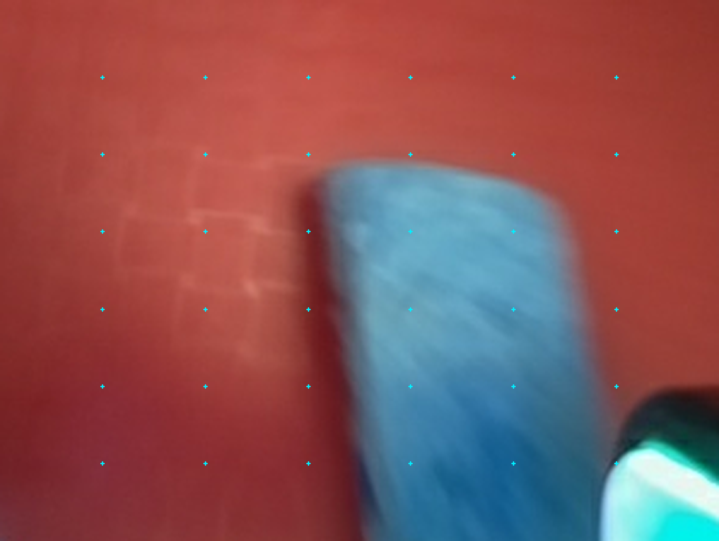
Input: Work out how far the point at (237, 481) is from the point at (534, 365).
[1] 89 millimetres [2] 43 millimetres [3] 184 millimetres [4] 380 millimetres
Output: [2]
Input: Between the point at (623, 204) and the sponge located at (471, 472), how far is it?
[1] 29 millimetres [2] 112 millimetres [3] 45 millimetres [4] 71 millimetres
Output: [3]
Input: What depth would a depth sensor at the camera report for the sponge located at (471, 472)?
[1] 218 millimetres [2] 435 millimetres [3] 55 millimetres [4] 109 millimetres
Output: [4]
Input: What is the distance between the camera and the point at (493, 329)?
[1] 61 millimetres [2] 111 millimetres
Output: [2]
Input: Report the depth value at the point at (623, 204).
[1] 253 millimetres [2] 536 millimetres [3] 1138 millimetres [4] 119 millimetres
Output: [4]
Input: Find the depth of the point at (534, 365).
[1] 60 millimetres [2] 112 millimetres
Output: [2]
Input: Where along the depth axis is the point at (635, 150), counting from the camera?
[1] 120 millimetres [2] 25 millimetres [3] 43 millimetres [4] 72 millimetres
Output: [1]
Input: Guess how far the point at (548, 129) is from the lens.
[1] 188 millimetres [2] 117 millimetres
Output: [2]
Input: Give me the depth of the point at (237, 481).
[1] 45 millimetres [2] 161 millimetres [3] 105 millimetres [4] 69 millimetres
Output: [3]
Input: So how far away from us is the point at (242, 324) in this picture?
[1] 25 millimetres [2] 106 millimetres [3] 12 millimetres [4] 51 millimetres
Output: [2]
